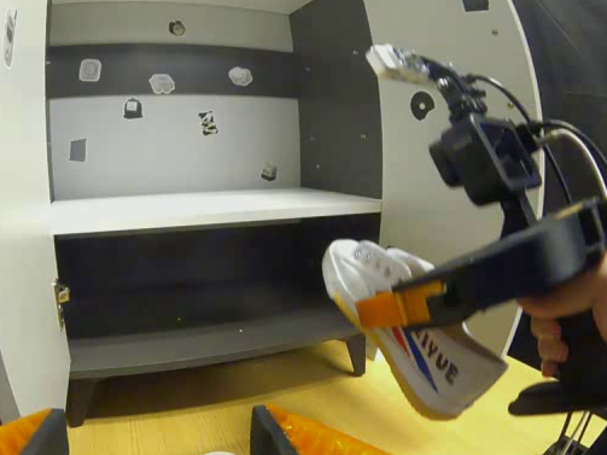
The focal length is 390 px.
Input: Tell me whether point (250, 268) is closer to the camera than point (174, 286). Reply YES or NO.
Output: NO.
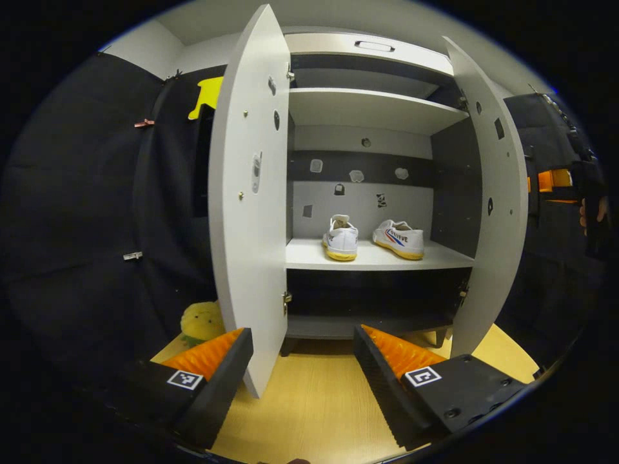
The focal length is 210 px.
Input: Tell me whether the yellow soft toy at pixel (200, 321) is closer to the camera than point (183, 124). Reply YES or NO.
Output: YES.
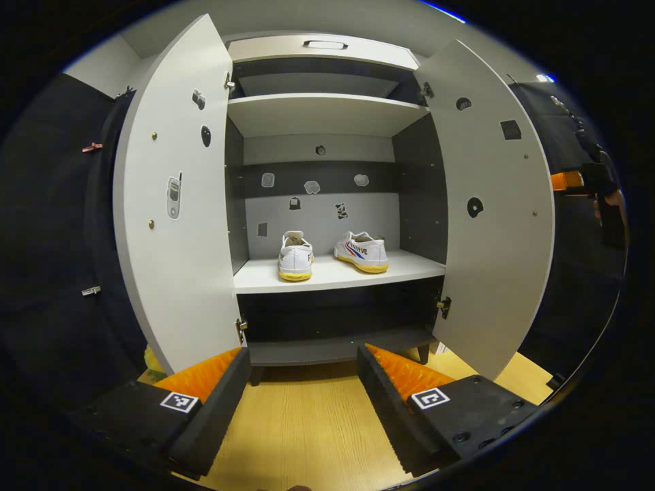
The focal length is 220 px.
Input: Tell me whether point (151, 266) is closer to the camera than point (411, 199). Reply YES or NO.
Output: YES.
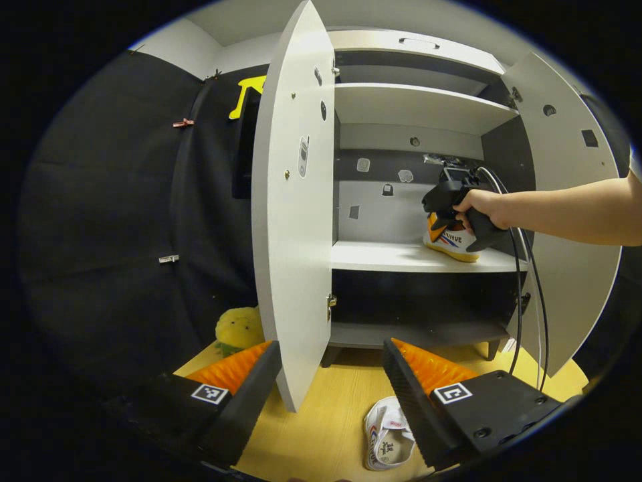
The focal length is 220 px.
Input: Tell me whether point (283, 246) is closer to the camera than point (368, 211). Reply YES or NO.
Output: YES.
